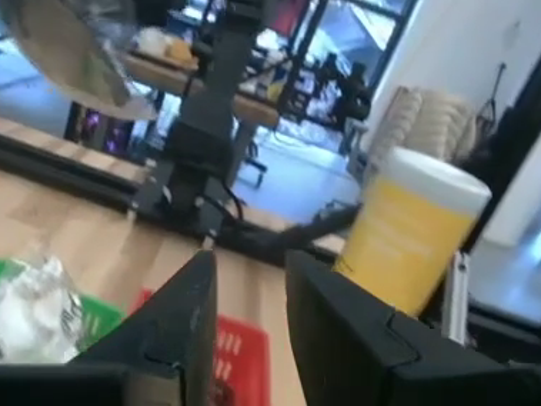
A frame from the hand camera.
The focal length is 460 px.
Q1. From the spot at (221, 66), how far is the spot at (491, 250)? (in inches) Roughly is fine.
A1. My estimate is 154 in.

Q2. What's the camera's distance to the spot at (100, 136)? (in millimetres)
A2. About 1972 mm.

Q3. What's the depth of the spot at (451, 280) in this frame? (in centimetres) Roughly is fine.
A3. About 63 cm.

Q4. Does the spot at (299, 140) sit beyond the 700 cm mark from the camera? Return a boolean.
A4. False

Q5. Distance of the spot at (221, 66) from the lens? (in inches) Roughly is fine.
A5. Around 22 in.

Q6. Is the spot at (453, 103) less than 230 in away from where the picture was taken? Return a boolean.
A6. True

